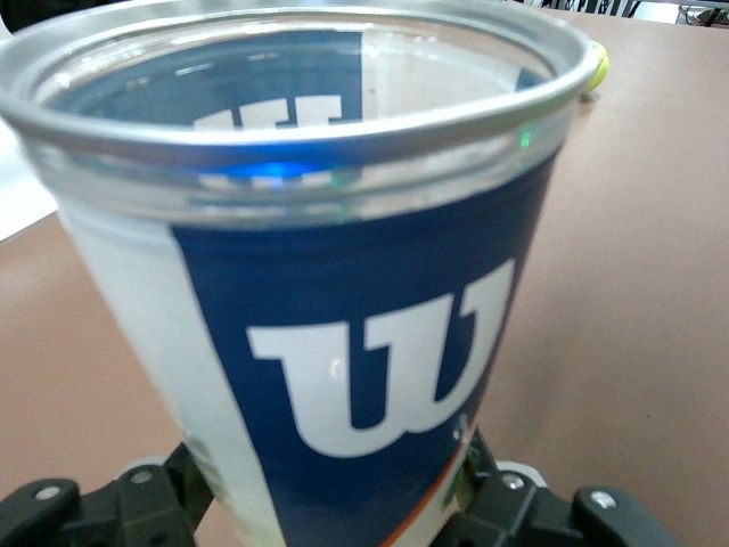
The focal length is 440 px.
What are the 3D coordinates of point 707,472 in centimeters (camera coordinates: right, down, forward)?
(17.4, 9.9, 22.4)

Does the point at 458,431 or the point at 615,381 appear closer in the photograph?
the point at 458,431

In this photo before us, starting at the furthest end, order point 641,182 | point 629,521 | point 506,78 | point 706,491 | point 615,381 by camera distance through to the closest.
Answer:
1. point 641,182
2. point 615,381
3. point 706,491
4. point 506,78
5. point 629,521

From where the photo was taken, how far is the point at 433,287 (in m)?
0.077

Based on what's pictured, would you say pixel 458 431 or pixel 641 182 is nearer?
pixel 458 431

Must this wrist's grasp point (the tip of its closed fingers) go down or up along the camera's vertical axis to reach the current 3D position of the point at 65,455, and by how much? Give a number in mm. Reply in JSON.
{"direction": "down", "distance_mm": 31}

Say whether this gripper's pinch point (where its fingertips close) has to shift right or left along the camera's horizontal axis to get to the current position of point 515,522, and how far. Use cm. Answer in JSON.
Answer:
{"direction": "right", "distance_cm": 4.2}

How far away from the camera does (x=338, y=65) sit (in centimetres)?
14.3

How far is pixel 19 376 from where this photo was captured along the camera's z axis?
0.873 ft

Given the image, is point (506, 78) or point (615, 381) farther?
point (615, 381)

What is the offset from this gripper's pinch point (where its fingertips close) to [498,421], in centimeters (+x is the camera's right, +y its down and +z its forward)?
(8.3, 1.7, 8.1)

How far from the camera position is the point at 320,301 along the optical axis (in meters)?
0.070

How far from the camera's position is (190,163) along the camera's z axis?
61mm

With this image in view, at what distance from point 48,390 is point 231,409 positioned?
24.7cm

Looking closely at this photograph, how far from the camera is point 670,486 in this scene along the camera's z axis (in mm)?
219

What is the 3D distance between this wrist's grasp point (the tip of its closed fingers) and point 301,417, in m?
0.093

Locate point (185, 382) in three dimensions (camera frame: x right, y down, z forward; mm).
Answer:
(-33, 19, 79)

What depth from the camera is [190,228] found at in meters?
0.062

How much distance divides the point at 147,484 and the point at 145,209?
78mm

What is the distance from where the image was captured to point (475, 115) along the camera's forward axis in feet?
0.236

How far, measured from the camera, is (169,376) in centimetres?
8.1

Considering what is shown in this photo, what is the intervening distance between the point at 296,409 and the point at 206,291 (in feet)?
0.089

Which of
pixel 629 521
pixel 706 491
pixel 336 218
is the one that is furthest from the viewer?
pixel 706 491

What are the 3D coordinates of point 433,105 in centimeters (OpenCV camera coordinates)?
(2.0, -5.4, 13.8)

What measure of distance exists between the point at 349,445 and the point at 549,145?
7.2cm

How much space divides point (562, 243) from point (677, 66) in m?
0.571

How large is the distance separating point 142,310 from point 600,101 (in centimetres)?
67.5
